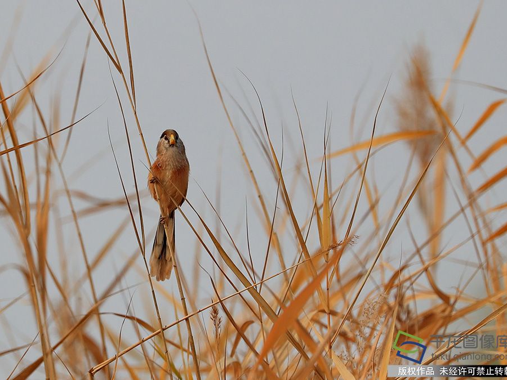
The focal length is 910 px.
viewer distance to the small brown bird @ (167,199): 94.6 cm
